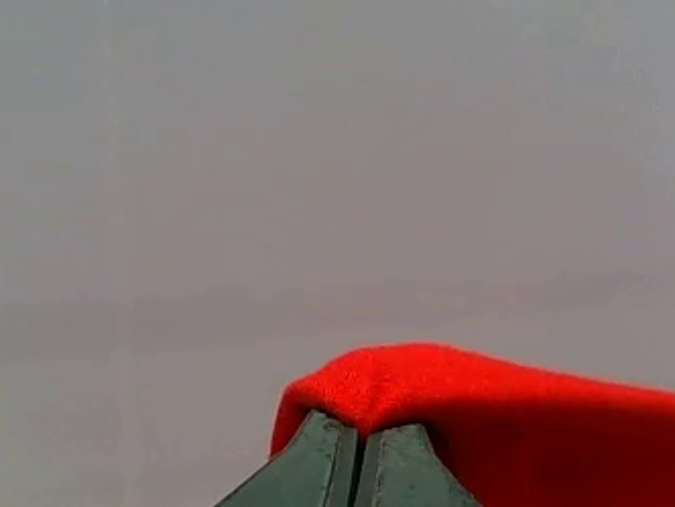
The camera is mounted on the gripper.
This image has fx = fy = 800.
Input: Say whether pixel (x=338, y=249) is located less than 0.6 meters from the camera that shot this.
Output: Nope
Input: Work out whether pixel (x=198, y=277) or pixel (x=617, y=273) is the more distant one.
Output: Pixel (x=617, y=273)
Input: distance from camera to pixel (x=59, y=224) in m?
Output: 0.754 meters
Input: Tell me which of pixel (x=173, y=292) and pixel (x=673, y=308) sits nearer to the lens.
Output: Pixel (x=173, y=292)
Input: How distant is pixel (x=594, y=288) from pixel (x=338, y=249) in m?
Output: 0.350 meters
Input: What depth does the camera see pixel (x=594, y=288) at in m?
Output: 0.982 meters
